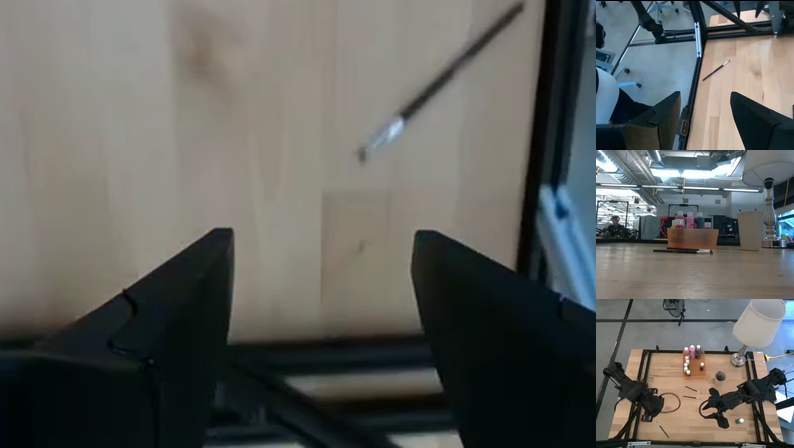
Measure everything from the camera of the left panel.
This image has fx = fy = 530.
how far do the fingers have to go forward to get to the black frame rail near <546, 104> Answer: 0.244 m.
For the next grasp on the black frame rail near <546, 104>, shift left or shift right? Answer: Right.
